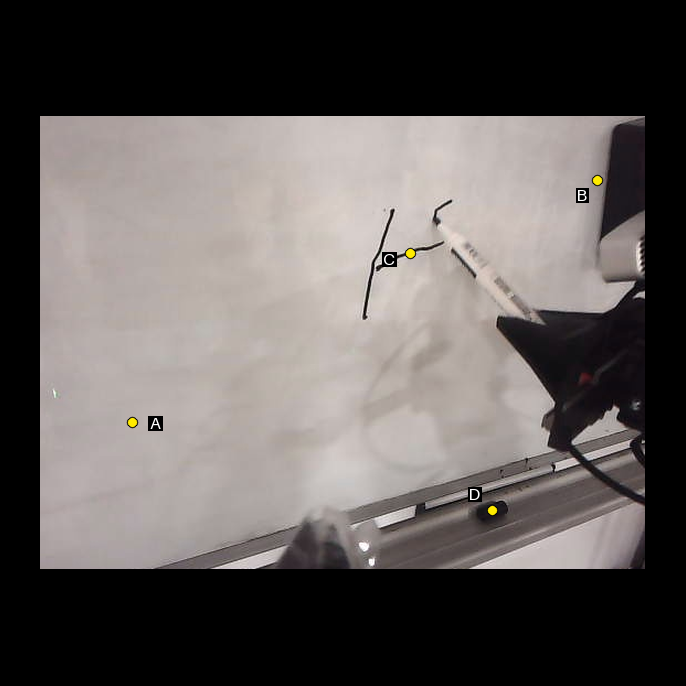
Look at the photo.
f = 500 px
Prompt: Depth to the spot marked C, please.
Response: 387 mm

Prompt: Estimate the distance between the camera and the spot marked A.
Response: 354 mm

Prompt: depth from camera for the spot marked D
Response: 539 mm

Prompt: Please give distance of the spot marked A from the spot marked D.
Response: 383 mm

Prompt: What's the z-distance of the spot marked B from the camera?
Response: 433 mm

